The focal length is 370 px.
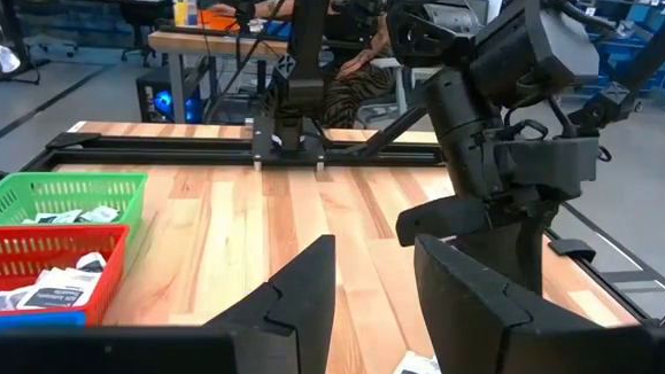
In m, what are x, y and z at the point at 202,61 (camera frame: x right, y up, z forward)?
(-0.859, 0.834, 2.488)

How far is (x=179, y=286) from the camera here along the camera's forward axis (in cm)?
39.2

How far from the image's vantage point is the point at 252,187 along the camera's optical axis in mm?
582

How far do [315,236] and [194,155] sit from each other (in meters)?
0.281

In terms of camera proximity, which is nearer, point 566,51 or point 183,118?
point 566,51

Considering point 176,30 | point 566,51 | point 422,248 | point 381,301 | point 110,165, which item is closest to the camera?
point 422,248

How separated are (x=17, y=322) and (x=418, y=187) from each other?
1.731ft

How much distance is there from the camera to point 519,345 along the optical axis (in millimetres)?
54

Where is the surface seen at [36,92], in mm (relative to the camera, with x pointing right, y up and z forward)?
(-2587, 829, 3298)

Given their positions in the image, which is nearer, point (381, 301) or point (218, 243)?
point (381, 301)

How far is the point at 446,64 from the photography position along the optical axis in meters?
0.303

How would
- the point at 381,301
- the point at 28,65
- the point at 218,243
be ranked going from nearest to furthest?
the point at 381,301 < the point at 218,243 < the point at 28,65

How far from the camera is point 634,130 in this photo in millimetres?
3933

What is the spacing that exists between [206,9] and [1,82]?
291.2 centimetres

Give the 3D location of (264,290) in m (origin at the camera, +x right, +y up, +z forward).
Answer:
(-0.013, -0.020, 0.070)

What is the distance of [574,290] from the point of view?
434 millimetres

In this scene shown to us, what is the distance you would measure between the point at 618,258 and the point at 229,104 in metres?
2.684

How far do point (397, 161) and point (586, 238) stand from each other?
6.348ft

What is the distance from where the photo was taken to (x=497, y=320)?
60 mm

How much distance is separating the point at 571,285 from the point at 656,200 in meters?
2.884

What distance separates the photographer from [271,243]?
466 millimetres

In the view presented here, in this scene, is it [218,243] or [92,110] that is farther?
[92,110]

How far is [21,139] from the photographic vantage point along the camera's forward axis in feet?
8.219
